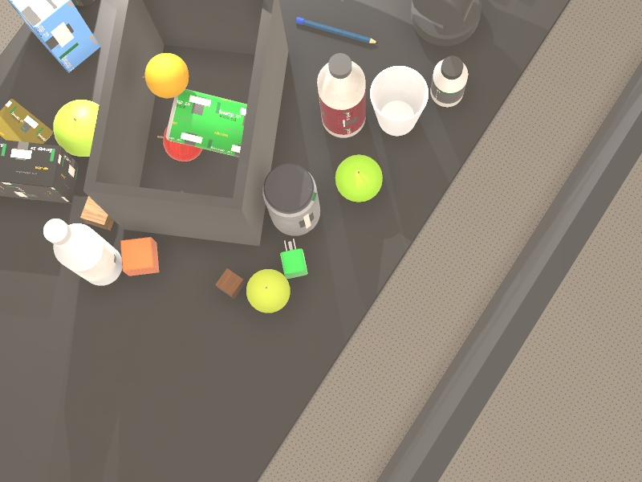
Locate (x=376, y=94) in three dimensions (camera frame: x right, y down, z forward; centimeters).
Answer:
(7.9, -20.6, 146.8)

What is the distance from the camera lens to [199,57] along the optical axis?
5.117ft

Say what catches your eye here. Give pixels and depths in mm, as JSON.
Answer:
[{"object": "can", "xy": [207, 122], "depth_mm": 1407}, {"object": "bottle", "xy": [448, 81], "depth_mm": 1451}]

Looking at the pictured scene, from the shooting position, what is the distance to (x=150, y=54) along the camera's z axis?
58.76 inches

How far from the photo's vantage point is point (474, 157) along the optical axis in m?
2.44

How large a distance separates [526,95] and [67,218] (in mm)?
1309

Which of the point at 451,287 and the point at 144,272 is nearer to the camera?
the point at 144,272

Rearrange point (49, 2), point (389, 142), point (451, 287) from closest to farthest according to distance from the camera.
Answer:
point (49, 2), point (389, 142), point (451, 287)

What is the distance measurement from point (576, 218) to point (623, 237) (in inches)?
59.94

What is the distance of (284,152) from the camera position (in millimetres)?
1526

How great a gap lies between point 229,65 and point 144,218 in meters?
0.29

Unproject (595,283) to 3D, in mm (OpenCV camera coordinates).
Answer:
(621, 97, 2364)

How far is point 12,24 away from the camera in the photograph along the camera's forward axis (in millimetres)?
2557

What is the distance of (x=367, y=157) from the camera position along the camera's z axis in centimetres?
147.1

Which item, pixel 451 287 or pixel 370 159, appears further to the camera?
pixel 451 287

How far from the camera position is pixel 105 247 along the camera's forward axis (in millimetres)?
1404

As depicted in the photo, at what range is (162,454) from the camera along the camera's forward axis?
56.84 inches

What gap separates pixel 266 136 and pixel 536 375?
1.14 m
